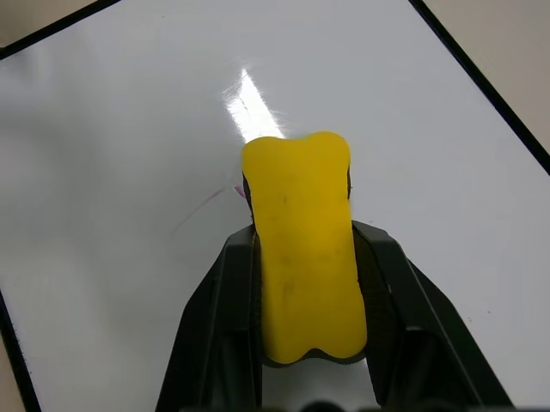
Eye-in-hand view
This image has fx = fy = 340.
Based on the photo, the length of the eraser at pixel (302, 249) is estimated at six centimetres.
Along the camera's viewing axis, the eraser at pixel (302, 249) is eight centimetres out.
